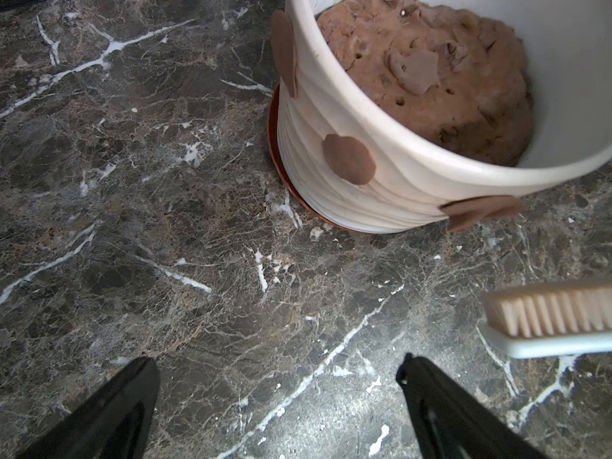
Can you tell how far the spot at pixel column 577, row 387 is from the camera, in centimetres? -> Around 30.3 centimetres
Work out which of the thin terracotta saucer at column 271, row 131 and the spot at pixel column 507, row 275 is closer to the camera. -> The thin terracotta saucer at column 271, row 131
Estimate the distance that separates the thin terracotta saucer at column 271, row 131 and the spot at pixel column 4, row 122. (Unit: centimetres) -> Around 29.4 centimetres
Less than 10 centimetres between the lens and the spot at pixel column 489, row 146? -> No
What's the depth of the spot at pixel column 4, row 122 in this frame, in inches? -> Around 9.6 inches
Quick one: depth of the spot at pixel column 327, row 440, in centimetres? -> Around 24.9 centimetres
